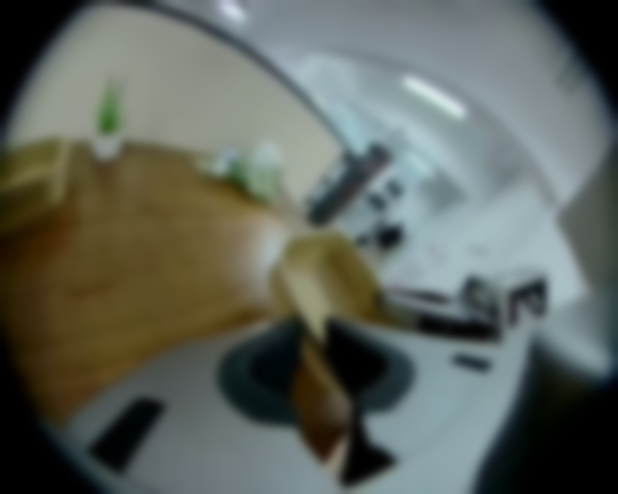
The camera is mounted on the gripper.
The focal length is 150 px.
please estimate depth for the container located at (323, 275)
16.1 centimeters.

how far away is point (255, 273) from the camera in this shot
19.8 centimeters.

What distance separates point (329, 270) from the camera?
16.9 centimeters.

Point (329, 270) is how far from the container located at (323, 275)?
1.1 centimeters.

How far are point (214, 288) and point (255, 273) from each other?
6.2 centimeters.

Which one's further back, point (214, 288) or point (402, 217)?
Point (402, 217).

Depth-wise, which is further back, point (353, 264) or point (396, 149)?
Point (396, 149).

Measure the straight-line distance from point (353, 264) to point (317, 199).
95.3 centimeters.

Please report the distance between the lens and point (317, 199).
104.7 centimeters.

